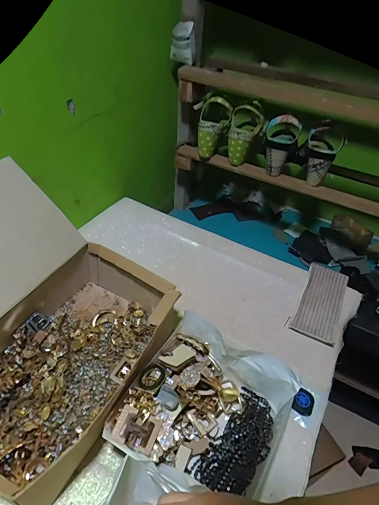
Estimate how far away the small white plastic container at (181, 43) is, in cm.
78.5
